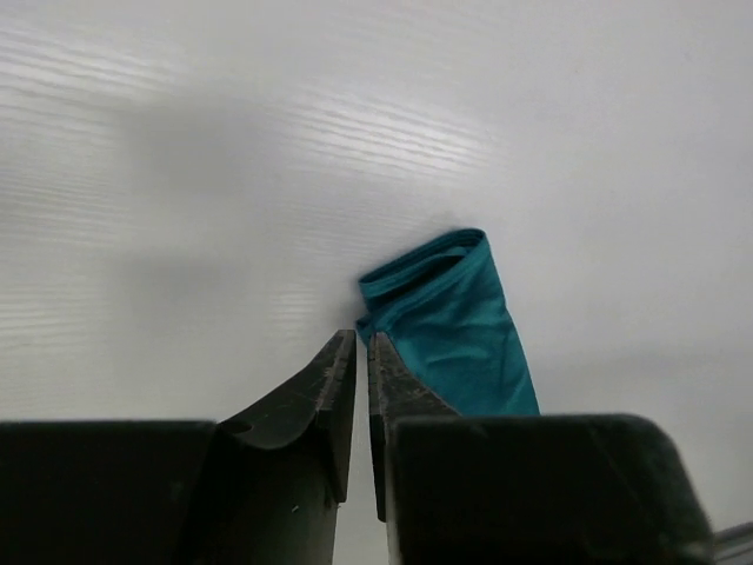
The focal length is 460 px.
Prompt: Left or right of the claw is the cloth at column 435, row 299?
Response: Right.

Prompt: Approach-axis distance from fingertips to the cloth, please. A rough figure will do.
Response: 8 cm.

